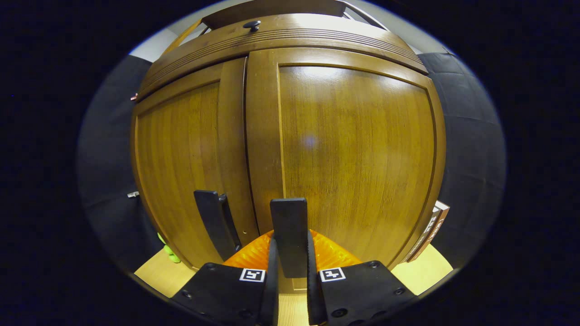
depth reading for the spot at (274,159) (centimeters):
14.2
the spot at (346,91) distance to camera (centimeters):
12.3
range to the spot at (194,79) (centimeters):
12.7
